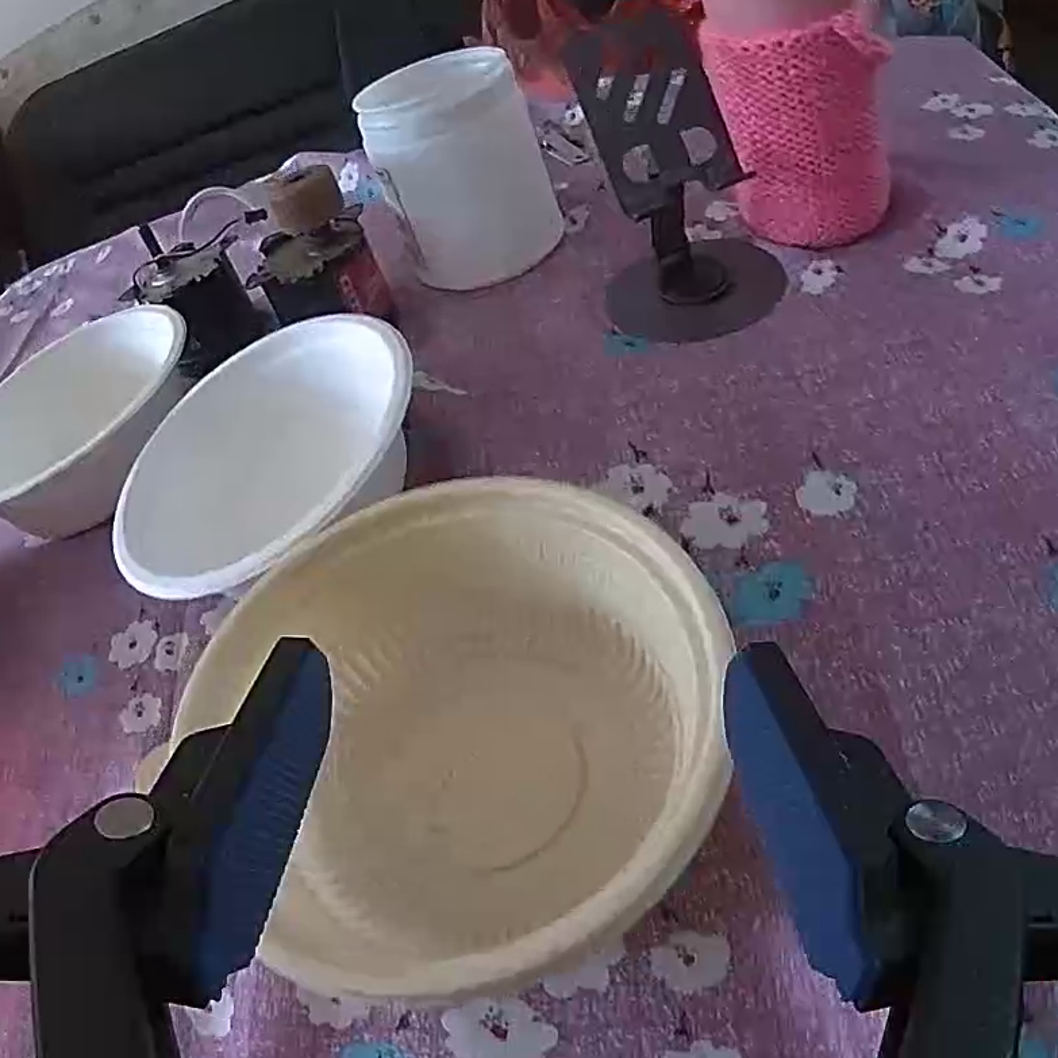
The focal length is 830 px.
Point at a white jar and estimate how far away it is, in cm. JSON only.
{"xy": [450, 137], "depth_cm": 37.2}
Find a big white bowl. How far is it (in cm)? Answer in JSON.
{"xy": [22, 435], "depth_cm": 39.4}
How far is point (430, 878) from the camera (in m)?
0.20
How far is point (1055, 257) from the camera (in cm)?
30.1
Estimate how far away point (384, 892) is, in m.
0.20
